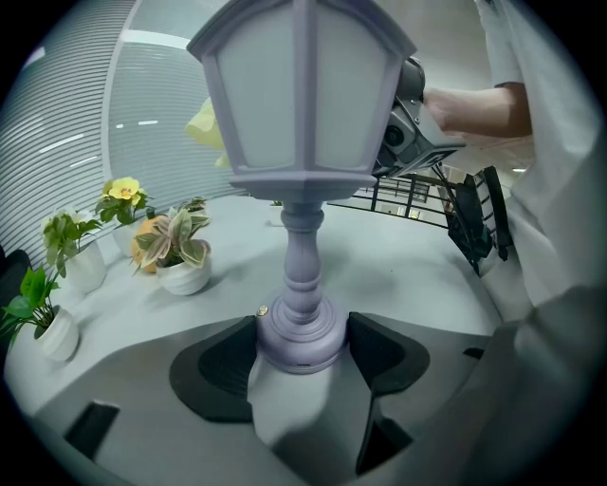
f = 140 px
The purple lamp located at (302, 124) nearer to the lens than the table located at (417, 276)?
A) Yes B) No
A
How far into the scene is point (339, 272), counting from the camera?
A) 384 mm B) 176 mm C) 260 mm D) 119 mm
B
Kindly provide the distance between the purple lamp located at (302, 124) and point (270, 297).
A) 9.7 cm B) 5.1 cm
A
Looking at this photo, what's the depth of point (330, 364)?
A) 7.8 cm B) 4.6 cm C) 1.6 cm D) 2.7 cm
A
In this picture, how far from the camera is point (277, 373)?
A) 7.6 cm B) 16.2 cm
A
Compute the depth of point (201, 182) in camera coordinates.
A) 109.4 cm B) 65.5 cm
B
